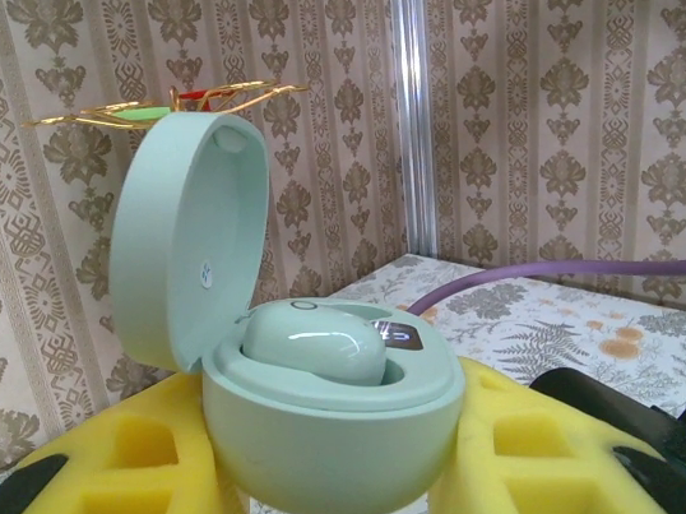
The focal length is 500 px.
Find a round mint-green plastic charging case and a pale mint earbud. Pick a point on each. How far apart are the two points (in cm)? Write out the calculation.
Round mint-green plastic charging case: at (318, 447), depth: about 5.7 cm
Pale mint earbud: at (304, 336), depth: about 6.8 cm
Difference in the image plane: about 1.1 cm
Depth difference = 6.8 - 5.7 = 1.1 cm
Straight-line distance = sqrt(difference in the image plane^2 + depth difference^2) = sqrt(1.1^2 + 1.1^2) = 1.6 cm
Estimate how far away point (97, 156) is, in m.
0.538
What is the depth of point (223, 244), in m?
0.091
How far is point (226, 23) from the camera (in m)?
0.630
